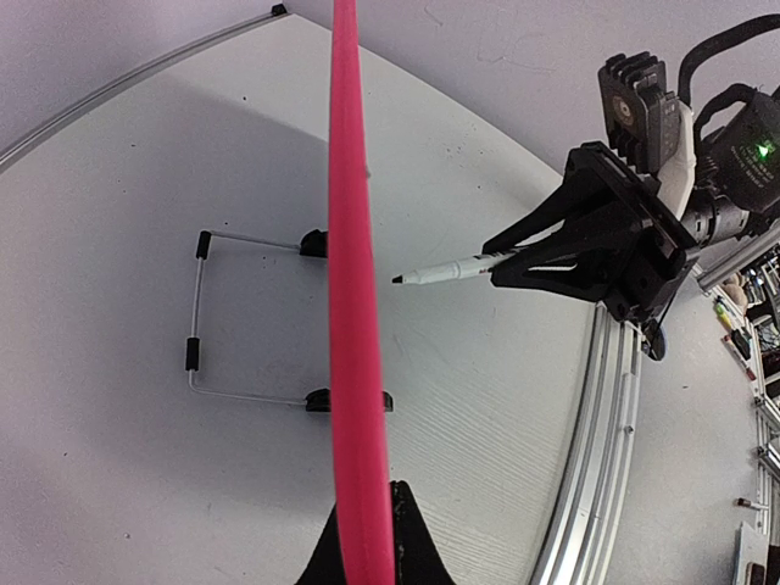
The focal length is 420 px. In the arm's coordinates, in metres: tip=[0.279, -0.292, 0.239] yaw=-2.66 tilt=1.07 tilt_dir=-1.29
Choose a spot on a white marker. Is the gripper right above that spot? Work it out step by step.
White marker: pixel (478, 265)
Spot straight below the gripper: (274, 515)
Error right in the image: about 0.064 m
Error up in the image: about 0.111 m
Image right, in the arm's axes = (cos(yaw), sin(yaw)) = (cos(-2.66), sin(-2.66)) = (-0.886, -0.463)
Image up, in the arm's axes = (-sin(yaw), cos(yaw)) = (0.463, -0.886)
Move = error right * image right + error up * image up = 0.064 * (-0.886, -0.463) + 0.111 * (0.463, -0.886) = (-0.005, -0.128) m
Goal = tip + move = (0.279, -0.292) + (-0.005, -0.128) = (0.274, -0.420) m
Length of the move = sqrt((-0.005)^2 + (-0.128)^2) = 0.128 m
Lined up (within 0.02 m)? 0.128 >= 0.02, so no
